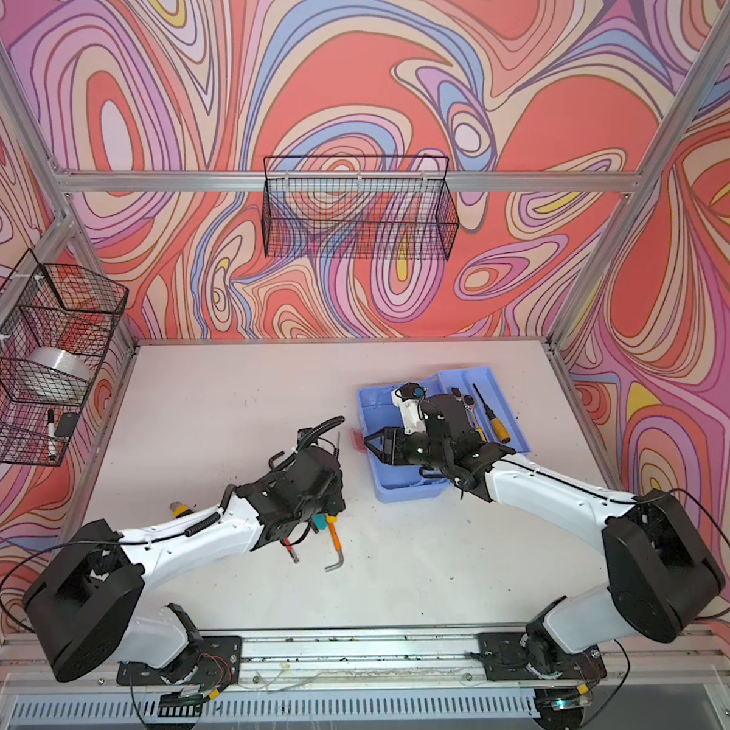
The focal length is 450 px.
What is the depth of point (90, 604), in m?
0.420
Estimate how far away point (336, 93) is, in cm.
83.0
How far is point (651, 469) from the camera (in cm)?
91.3
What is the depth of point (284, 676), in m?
0.741
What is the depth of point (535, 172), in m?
0.942
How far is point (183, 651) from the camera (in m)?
0.637
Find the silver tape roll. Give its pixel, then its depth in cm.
(58, 358), 75.5 cm
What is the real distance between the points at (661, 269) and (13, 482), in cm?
129.7
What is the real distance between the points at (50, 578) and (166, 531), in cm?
11.4
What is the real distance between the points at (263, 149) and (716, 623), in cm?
119.7
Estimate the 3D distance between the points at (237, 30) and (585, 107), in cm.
65.4
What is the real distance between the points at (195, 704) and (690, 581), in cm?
71.4
